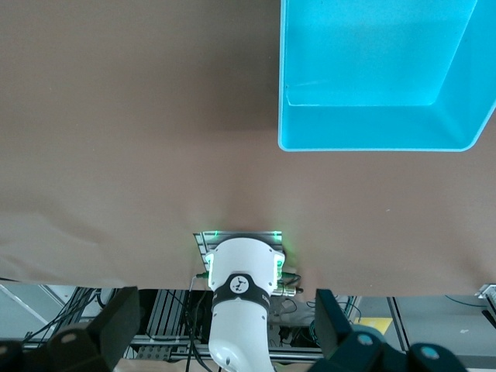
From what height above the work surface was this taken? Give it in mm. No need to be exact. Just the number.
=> 417
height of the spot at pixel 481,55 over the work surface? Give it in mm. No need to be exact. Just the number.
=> 46
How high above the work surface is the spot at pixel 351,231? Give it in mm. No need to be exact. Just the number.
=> 0
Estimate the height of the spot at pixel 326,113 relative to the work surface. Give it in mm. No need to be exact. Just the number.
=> 19
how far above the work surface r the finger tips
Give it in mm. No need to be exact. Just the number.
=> 338
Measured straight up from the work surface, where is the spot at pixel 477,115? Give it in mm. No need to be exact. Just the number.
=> 87
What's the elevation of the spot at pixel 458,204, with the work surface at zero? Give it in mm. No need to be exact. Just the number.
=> 0
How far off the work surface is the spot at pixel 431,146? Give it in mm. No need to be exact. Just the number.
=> 98
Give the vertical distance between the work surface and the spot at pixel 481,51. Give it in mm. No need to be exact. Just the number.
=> 43
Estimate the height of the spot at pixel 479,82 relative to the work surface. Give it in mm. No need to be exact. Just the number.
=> 63
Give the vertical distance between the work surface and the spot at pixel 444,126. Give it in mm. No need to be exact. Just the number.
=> 56
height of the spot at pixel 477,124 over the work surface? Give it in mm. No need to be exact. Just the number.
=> 94
